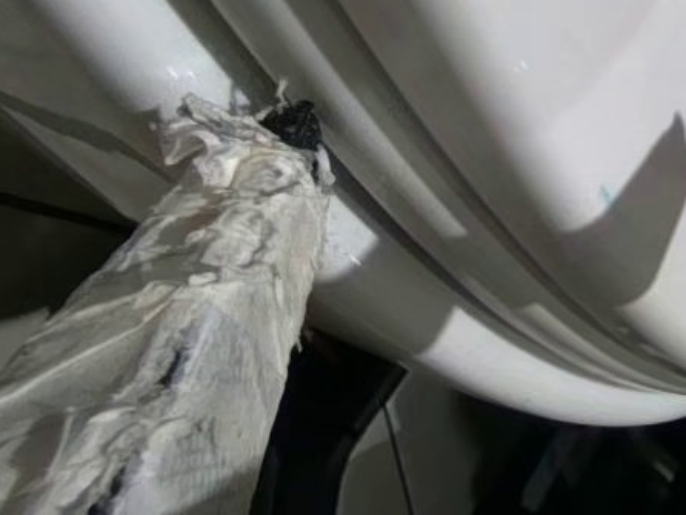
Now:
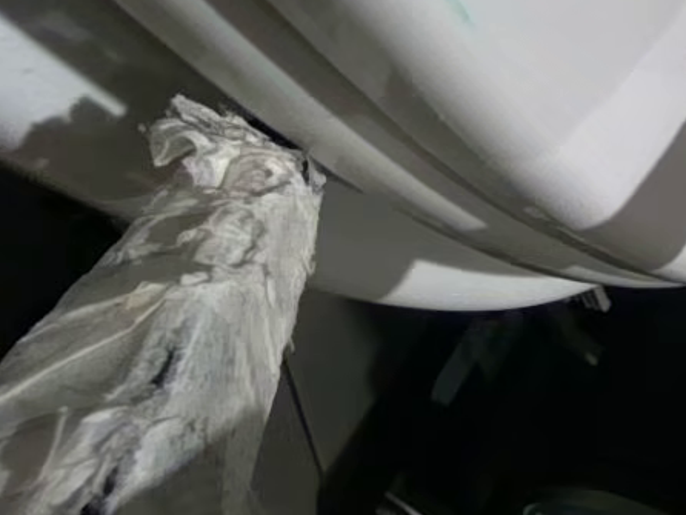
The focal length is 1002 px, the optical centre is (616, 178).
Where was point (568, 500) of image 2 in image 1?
out of view
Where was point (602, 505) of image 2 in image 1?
out of view
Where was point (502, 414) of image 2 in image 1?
out of view
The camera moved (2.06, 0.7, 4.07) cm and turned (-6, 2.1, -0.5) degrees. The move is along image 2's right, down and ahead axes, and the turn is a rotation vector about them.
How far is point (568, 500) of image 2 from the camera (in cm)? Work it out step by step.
Same point in image 1: out of view, so can't triangulate
Estimated depth ≈ 43.1 cm
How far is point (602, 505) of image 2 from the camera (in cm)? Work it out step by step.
Same point in image 1: out of view, so can't triangulate
Estimated depth ≈ 42.0 cm
